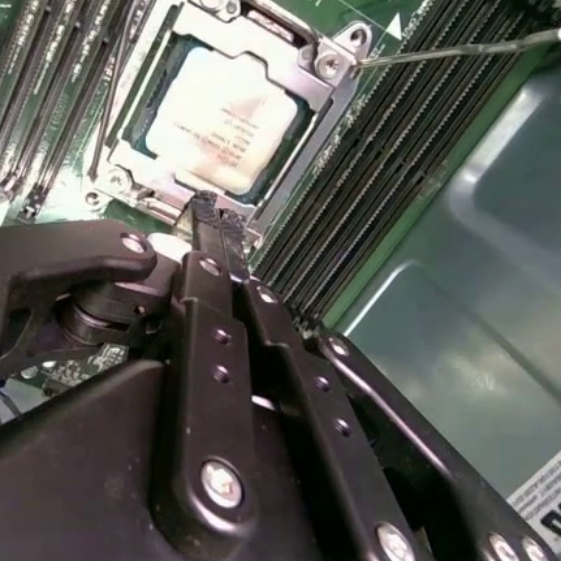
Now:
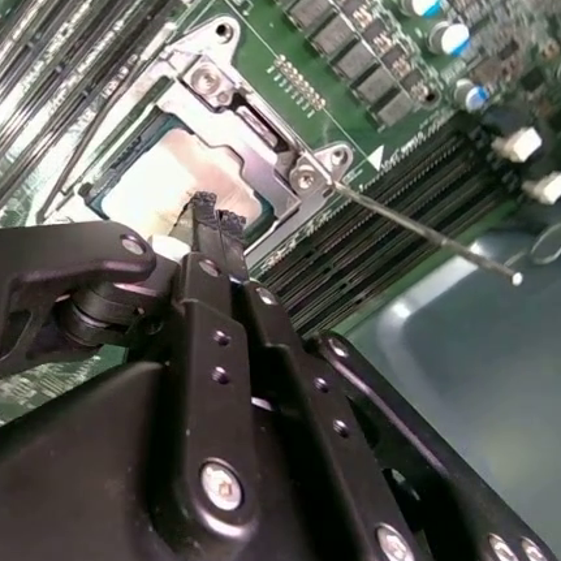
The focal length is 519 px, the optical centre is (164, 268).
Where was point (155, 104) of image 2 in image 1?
[171, 31]
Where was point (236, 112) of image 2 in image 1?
[247, 17]
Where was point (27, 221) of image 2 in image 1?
[82, 182]
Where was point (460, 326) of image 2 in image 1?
[531, 167]
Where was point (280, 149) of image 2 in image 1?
[298, 43]
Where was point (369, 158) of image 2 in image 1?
[387, 30]
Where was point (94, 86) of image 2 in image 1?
[112, 33]
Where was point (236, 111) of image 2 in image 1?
[247, 16]
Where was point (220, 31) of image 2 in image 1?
out of view
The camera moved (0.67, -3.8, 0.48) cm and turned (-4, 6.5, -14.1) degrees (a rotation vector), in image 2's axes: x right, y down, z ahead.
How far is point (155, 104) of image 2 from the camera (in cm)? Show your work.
Match in image 1: (171, 31)
Lens distortion: small
With the camera's turn undone = (171, 31) rotated by (4, -6.5, 14.1) degrees = (176, -12)
Disparity in y = -12 − 104 = -116 px
Pixels from centre = -12 − 268 = -280 px
Depth = (focal length × move down − pixels from centre × move ahead) / disparity = (519 × (-3.8) − (-280) × 0.48) / (-116) = (-1972.2 − (-134.4)) / (-116) = -1837.8 / (-116) = 15.8 cm
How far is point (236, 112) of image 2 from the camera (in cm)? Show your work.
Match in image 1: (247, 17)
Lens distortion: small
With the camera's turn undone = (247, 17) rotated by (4, -6.5, 14.1) degrees = (254, -2)
Disparity in y = -2 − 112 = -114 px
Pixels from centre = -2 − 268 = -270 px
Depth = (focal length × move down − pixels from centre × move ahead) / disparity = (519 × (-3.8) − (-270) × 0.48) / (-114) = (-1972.2 − (-129.6)) / (-114) = -1842.6 / (-114) = 16.2 cm
